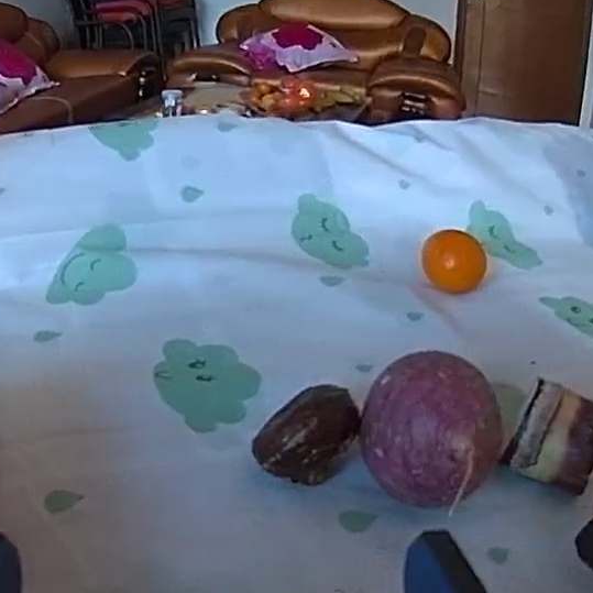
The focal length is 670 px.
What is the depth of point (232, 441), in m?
0.25
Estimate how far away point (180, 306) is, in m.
0.34
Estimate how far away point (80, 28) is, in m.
3.86
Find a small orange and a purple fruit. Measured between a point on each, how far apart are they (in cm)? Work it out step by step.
Small orange: pixel (451, 259), depth ≈ 34.6 cm
Purple fruit: pixel (434, 428), depth ≈ 19.7 cm
Difference in the image plane ≈ 10.0 cm
Depth difference = 34.6 - 19.7 = 14.9 cm
Distance = sqrt(difference in the image plane^2 + depth difference^2) = sqrt(10.0^2 + 14.9^2) = 17.9 cm
